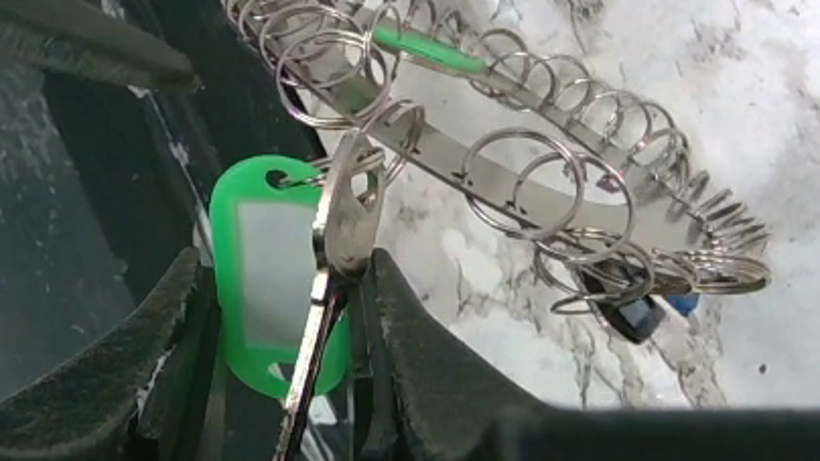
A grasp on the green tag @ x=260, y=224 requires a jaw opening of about 1.5 centimetres.
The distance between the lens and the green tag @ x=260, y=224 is 12.2 centimetres.
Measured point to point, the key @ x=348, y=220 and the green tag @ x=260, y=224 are 1.4 centimetres apart.
